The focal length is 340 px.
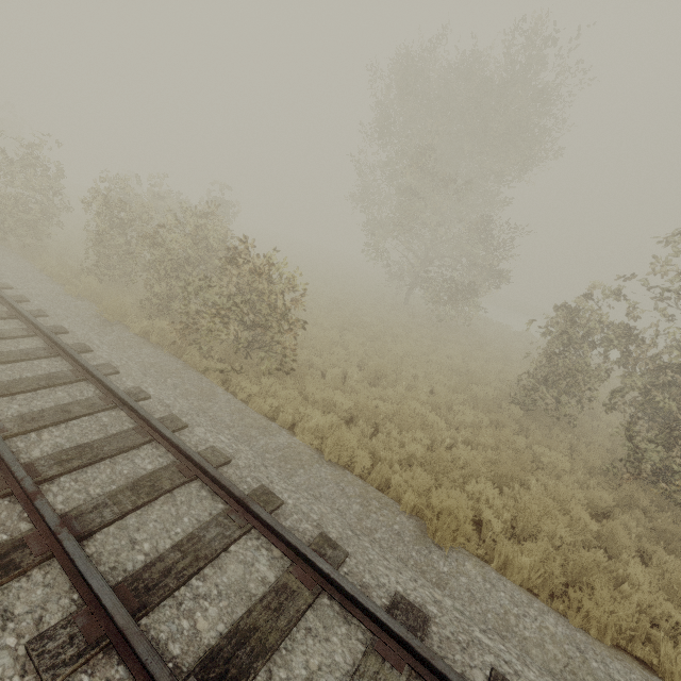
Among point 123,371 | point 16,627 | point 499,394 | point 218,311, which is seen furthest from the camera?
point 499,394

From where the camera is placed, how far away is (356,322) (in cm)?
1619

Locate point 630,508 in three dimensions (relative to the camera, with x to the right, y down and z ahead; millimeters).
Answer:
(6650, 3843, 7809)

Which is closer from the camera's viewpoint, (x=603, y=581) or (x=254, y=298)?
(x=603, y=581)

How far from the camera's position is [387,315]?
59.2 feet

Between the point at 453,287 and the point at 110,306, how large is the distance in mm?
15282

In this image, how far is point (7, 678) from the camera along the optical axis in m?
2.43

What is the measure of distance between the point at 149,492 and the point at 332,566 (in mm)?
2330

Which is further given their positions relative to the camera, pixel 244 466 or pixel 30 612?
pixel 244 466

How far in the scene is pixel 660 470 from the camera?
761 cm

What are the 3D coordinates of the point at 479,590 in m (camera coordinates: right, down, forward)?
(1.73, 3.10, 4.23)

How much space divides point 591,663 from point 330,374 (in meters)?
7.22

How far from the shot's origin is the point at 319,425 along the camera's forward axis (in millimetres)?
6816

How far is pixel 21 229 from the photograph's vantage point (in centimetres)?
1254

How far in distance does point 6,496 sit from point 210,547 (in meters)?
2.24

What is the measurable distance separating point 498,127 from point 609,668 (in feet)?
59.9

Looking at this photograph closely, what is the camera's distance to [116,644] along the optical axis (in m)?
2.69

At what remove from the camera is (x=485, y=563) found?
4.82m

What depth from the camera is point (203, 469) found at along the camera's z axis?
4445 millimetres

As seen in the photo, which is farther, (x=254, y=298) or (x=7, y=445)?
(x=254, y=298)

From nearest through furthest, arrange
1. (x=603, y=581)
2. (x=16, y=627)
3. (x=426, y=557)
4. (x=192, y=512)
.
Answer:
1. (x=16, y=627)
2. (x=192, y=512)
3. (x=426, y=557)
4. (x=603, y=581)

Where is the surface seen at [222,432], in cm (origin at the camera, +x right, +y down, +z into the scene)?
(-196, 154, 568)

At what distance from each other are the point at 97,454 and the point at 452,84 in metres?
20.9
